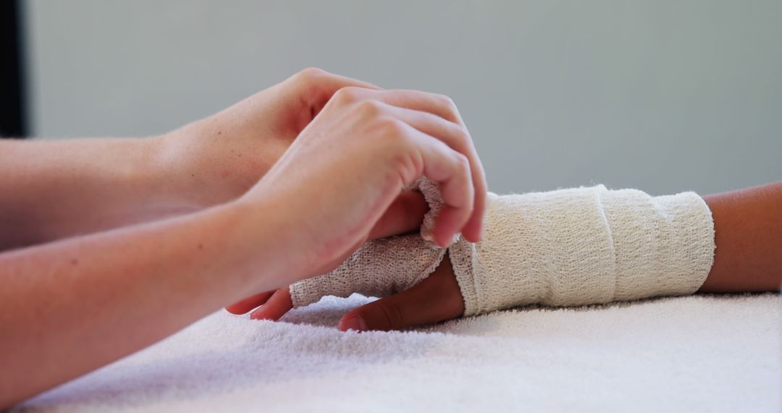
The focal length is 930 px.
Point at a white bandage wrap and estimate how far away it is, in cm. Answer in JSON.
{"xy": [547, 251], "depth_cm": 49.8}
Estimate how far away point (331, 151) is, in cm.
38.4
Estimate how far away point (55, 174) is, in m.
0.475
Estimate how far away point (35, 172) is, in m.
0.471
